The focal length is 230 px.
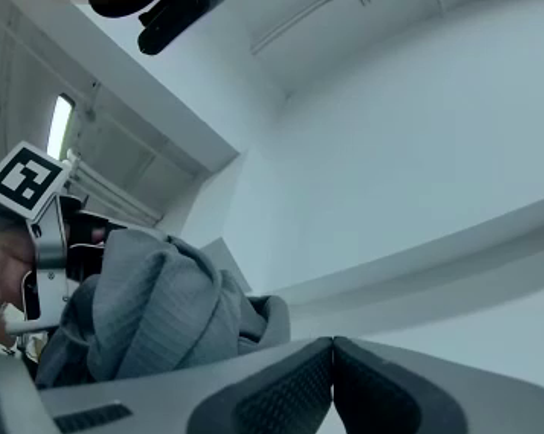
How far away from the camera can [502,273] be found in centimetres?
36.2

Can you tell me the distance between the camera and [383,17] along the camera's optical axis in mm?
1118

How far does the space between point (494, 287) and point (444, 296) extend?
0.427 feet

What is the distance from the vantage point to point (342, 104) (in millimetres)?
1049

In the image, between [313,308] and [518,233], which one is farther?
[313,308]

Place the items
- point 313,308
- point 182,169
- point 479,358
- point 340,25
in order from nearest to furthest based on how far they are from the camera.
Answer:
point 479,358 → point 313,308 → point 340,25 → point 182,169

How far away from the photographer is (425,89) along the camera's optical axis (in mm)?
671

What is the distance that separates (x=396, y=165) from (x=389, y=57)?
88.6 cm

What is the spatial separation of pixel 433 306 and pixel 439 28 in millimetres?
1439

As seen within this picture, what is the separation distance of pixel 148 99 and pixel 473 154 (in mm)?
1201

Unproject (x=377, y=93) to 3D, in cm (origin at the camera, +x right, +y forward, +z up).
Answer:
(43.6, 88.1, 56.0)

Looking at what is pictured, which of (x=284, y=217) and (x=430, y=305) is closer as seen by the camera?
(x=430, y=305)

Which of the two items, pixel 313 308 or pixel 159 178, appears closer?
pixel 313 308

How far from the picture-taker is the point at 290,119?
142.3 centimetres

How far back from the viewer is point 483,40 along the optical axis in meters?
0.570

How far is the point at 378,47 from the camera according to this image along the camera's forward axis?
1.187 m

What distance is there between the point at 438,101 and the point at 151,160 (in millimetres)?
2816

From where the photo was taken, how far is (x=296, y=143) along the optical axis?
1.153 metres

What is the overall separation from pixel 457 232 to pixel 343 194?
377 mm

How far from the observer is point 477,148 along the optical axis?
1.371ft

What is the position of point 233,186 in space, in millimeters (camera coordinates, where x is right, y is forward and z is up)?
(-153, 939, 121)

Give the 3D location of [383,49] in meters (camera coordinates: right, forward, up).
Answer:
(0.612, 1.125, 1.048)

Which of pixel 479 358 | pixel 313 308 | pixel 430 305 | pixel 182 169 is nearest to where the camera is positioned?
pixel 479 358
